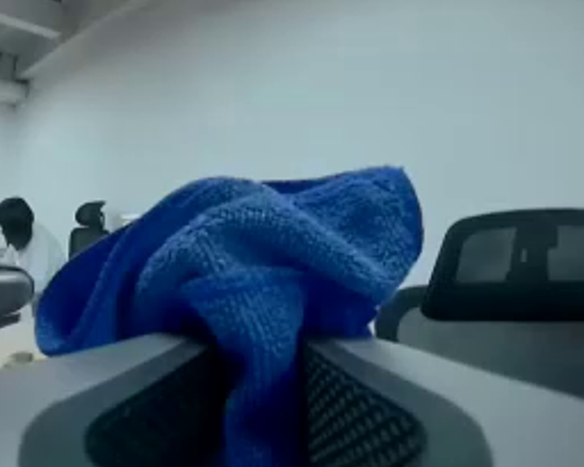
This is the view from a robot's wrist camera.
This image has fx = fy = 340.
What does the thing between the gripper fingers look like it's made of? It looks like a soft, fuzzy terry or microfiber fabric.
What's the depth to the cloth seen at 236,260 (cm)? Its depth is about 9.8 cm.
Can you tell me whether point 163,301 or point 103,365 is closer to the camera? Point 103,365 is nearer.
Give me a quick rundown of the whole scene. A gripper with pale fingers and dark textured pads is holding a bunched-up blue cloth in the middle of the view. Behind it is a plain pale wall, with dark office chairs on both sides. A dark-haired person in light clothing is partly visible at the far left.
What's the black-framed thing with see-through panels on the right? An office chair
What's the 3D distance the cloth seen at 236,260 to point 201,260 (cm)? Close to 1.0 cm.
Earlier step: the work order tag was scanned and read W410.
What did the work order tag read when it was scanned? W410
